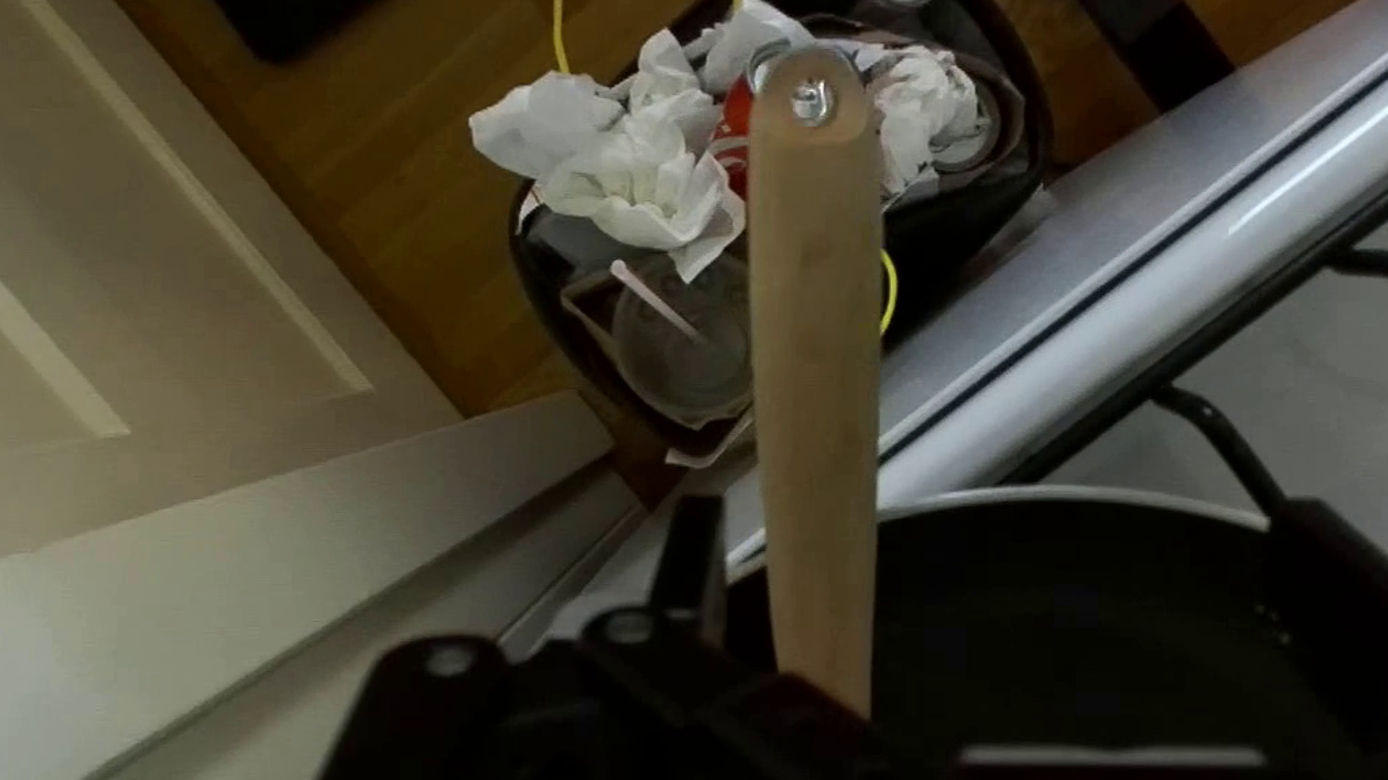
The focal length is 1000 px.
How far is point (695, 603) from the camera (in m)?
0.126
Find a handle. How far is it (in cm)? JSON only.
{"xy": [813, 125], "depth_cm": 16.2}
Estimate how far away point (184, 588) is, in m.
0.442
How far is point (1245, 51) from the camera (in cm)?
106.0
